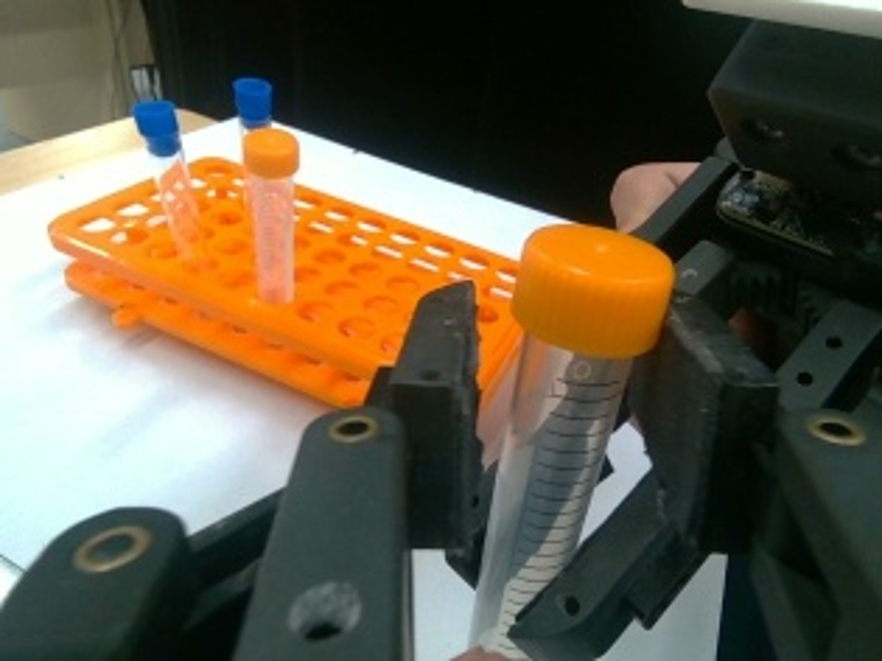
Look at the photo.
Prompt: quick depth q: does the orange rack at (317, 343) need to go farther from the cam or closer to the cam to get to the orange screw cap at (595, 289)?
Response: Closer

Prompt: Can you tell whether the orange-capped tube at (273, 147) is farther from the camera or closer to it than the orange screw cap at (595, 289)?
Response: Farther

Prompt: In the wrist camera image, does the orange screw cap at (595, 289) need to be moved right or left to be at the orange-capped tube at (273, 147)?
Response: Left

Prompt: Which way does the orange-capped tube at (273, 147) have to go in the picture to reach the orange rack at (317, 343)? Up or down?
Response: Down

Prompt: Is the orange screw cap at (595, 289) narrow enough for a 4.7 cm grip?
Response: Yes

